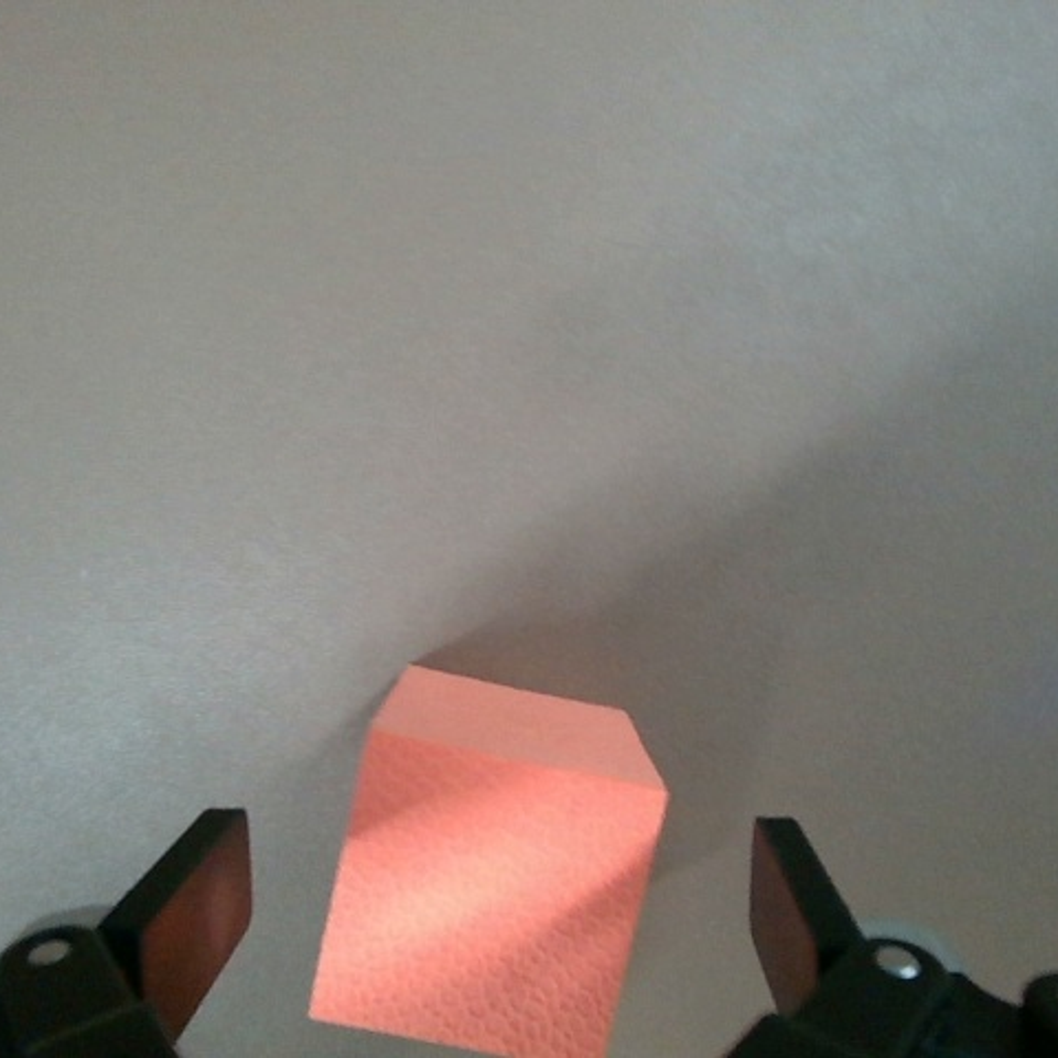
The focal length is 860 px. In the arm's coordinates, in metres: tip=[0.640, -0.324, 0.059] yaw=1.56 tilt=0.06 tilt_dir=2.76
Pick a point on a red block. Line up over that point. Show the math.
Red block: pixel (503, 816)
Spot straight below the gripper: (502, 856)
Gap right in the picture ≈ 0.000 m
Gap up in the picture ≈ 0.008 m
Picture right, in the arm's axes = (cos(yaw), sin(yaw)) = (cos(1.56), sin(1.56)) = (0.011, 1.000)
Picture up, in the arm's axes = (-sin(yaw), cos(yaw)) = (-1.000, 0.011)
Move = gap right × picture right + gap up × picture up = 0.000 × (0.011, 1.000) + 0.008 × (-1.000, 0.011) = (-0.008, 0.000) m
Goal = tip + move = (0.640, -0.324) + (-0.008, 0.000) = (0.632, -0.324) m
Distance to move = √((-0.008)² + 0.000²) = 0.008 m
Lined up already (within 0.02 m)? 0.008 < 0.02, so yes
